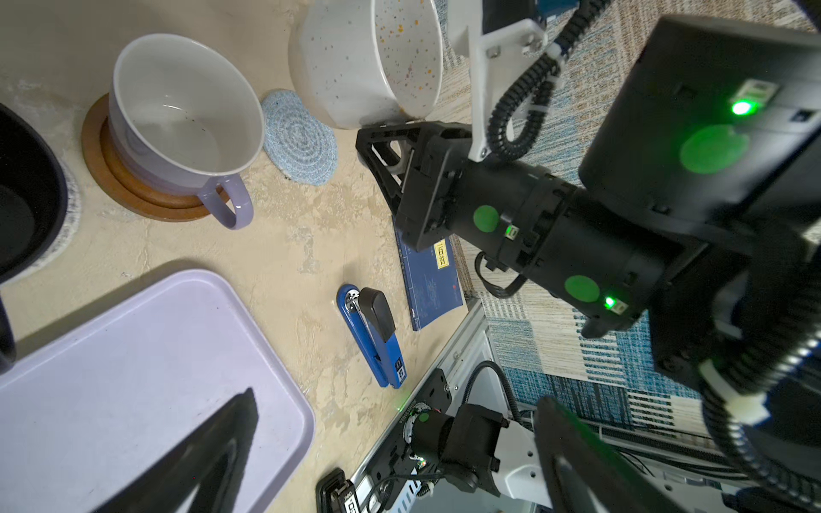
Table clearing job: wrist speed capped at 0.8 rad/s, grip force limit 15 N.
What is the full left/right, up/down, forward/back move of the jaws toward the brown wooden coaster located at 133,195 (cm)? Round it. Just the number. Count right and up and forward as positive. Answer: [-21, +2, +16]
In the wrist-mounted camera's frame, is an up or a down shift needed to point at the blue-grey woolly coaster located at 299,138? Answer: up
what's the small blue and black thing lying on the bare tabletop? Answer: A stapler
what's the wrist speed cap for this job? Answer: 0.8 rad/s
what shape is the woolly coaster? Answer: Round
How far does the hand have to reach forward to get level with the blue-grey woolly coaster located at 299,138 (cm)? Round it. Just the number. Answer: 30
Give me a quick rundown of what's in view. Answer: A beige tabletop holds a lilac mug, a pale purple tray, a stapler, a dark pan or pot and a few coasters. A black robot arm with green lights has its gripper at a speckled white bowl or cup. A blue and cream woven rug is visible beyond the table, along with part of another robot arm.
